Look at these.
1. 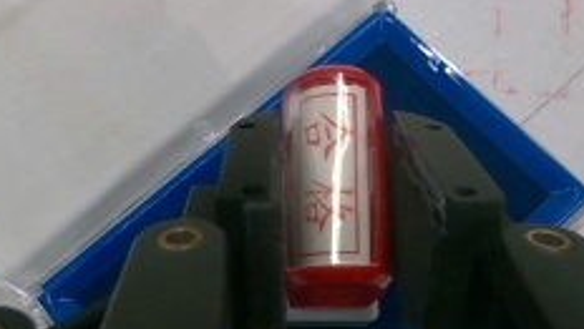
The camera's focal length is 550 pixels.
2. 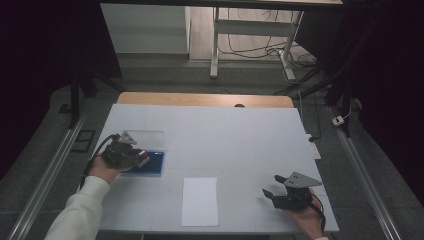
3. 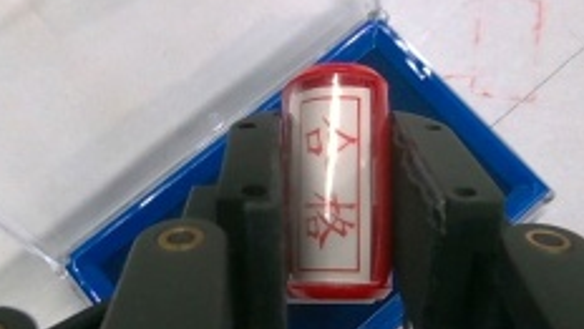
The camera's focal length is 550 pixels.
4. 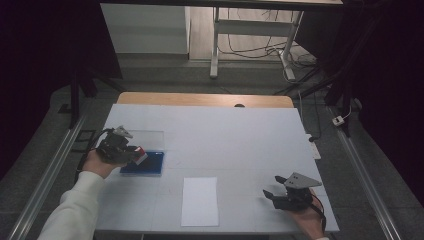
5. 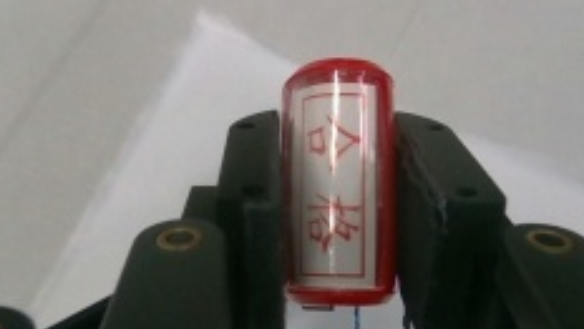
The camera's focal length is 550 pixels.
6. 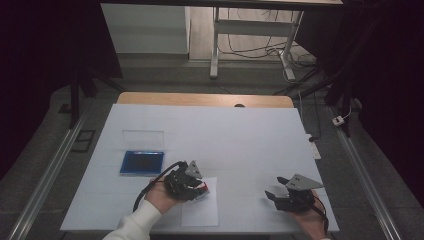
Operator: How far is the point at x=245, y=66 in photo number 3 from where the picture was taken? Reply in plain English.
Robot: Its depth is about 20.4 centimeters.
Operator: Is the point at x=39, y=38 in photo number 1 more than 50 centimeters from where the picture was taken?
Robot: nope
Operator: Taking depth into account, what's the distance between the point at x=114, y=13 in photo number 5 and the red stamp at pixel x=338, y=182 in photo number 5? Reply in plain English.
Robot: About 11.5 centimeters.
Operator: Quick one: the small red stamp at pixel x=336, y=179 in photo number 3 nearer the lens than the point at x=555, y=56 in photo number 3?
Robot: yep
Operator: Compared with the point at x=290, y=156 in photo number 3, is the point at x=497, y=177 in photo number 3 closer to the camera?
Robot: nope
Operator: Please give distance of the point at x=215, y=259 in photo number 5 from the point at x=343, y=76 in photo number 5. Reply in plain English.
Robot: Best guess: 4.8 centimeters.
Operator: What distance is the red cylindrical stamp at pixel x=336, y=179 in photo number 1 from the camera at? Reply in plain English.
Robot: 10.4 centimeters or so.
